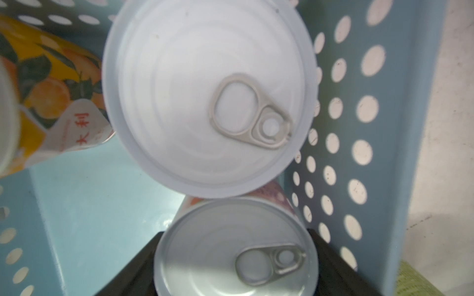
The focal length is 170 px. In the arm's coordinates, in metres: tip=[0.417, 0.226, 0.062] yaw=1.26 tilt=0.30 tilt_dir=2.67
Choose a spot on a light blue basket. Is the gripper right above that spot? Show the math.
Light blue basket: at (88, 210)
Going straight down, the gripper lands at: (235, 239)
Gap right in the picture ≈ -0.114 m
Gap up in the picture ≈ -0.004 m
Picture right, in the arm's axes = (cos(yaw), sin(yaw)) = (cos(1.26), sin(1.26)) = (0.306, 0.952)
Picture up, in the arm's axes = (-sin(yaw), cos(yaw)) = (-0.952, 0.306)
Move = gap right × picture right + gap up × picture up = -0.114 × (0.306, 0.952) + (-0.004) × (-0.952, 0.306) = (-0.031, -0.110) m
New position = tip + move = (0.417, 0.226) + (-0.031, -0.110) = (0.386, 0.116) m
Distance to move = √((-0.031)² + (-0.110)²) = 0.114 m
Lined up (within 0.02 m)? 0.114 ≥ 0.02, so no
